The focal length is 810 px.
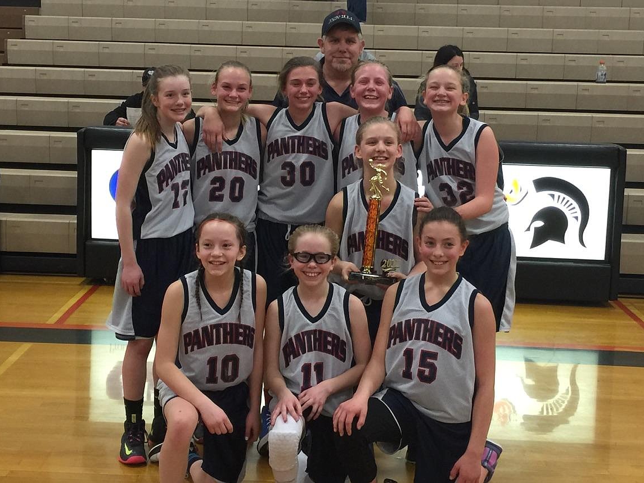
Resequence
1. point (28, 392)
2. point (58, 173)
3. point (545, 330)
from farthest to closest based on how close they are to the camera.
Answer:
point (58, 173)
point (545, 330)
point (28, 392)

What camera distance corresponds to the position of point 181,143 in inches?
113

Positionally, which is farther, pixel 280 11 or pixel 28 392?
pixel 280 11

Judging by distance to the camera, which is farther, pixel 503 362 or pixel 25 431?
pixel 503 362

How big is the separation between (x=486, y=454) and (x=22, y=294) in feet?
11.4

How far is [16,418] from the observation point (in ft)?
10.4

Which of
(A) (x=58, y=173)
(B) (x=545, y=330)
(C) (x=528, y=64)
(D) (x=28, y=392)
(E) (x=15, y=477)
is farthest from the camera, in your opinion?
(C) (x=528, y=64)

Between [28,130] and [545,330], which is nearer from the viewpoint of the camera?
[545,330]

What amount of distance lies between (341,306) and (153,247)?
2.38 ft

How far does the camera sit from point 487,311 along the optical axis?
2.43 m

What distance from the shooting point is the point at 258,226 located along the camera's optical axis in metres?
3.12

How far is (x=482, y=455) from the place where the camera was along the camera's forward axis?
100.0 inches

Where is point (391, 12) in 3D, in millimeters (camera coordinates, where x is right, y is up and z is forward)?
(717, 2373, 8438)

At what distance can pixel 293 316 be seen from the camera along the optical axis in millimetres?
2600

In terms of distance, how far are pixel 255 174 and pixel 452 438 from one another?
1202 millimetres

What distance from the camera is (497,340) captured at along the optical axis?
443 centimetres

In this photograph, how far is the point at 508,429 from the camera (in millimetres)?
3246

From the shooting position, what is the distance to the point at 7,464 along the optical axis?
2.78 meters

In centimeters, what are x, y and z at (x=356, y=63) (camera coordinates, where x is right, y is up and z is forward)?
(14, 70, 318)

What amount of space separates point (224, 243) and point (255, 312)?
256mm

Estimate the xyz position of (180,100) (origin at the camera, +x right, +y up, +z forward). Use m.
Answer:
(-0.48, 0.48, 2.77)

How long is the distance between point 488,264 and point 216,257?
3.15ft

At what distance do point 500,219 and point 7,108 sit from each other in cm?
532
